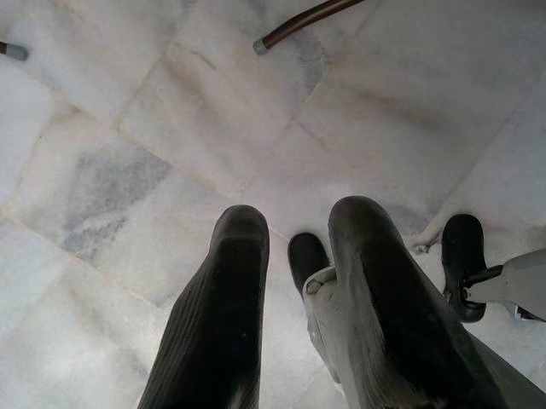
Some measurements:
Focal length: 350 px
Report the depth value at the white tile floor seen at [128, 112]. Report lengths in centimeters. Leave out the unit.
66.9
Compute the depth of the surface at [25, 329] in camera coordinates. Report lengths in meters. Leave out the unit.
0.674
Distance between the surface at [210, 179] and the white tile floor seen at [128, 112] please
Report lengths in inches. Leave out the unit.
8.2
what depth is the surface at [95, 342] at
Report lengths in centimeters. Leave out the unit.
66.8
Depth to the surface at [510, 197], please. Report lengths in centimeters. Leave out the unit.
64.7
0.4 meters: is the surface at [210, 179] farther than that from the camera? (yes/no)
Yes.
